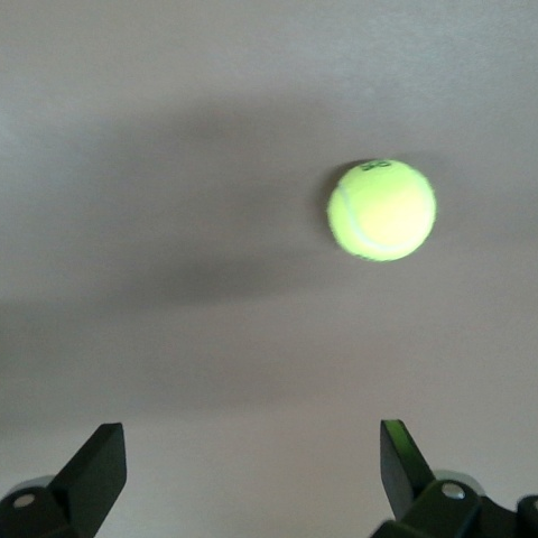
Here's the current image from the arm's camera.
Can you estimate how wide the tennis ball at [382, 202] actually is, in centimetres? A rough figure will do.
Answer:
7 cm
